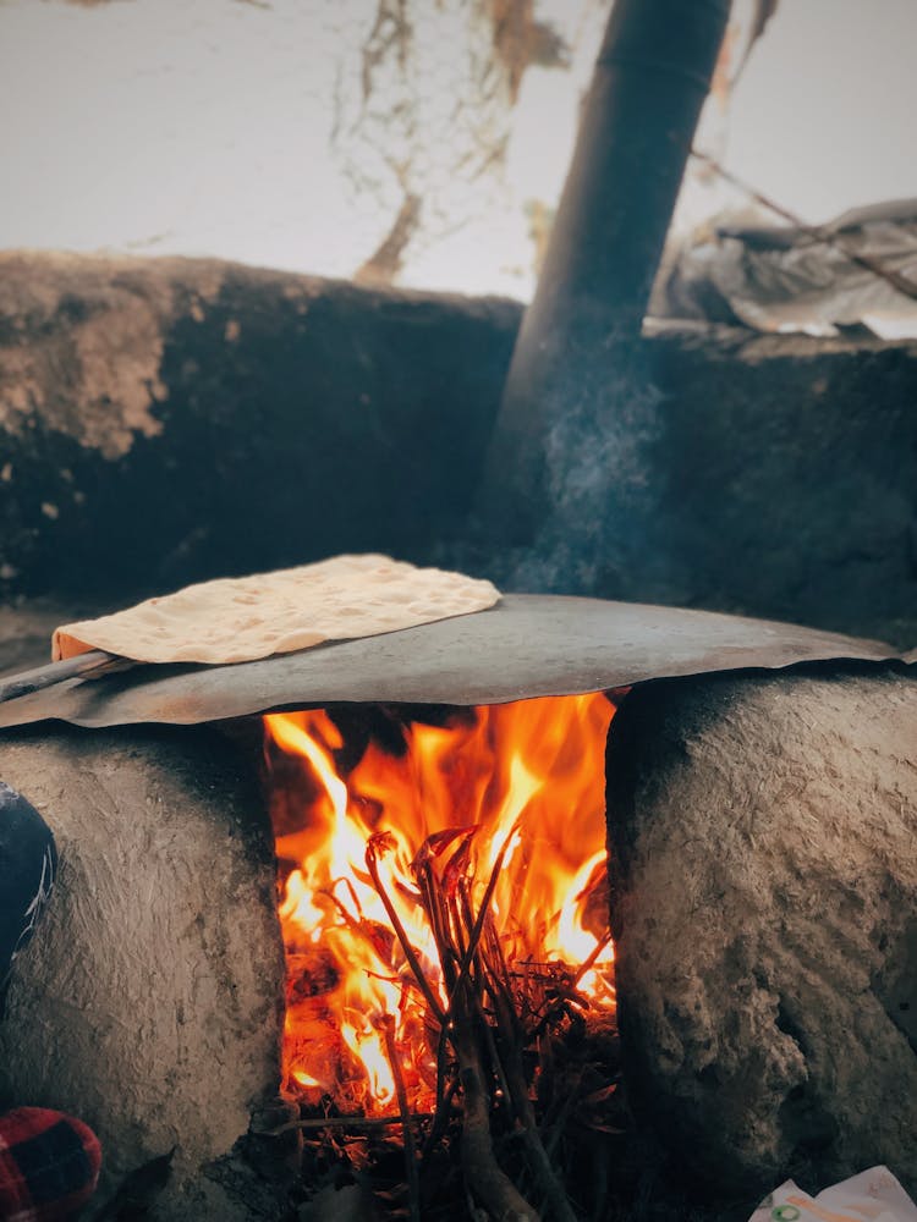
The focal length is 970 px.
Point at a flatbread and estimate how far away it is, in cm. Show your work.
Location: (279, 614)
Endpoints: (51, 647), (495, 588)
Span in the image = sqrt((495 - 51)**2 + (647 - 588)**2) = 448 px
Real span ~ 32.5 cm
Depth = focal length * real span / span in the image = 970 * 32.5 / 448 = 70.4 cm
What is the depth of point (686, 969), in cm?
48.8
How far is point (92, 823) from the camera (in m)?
0.509
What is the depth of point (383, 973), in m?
0.578
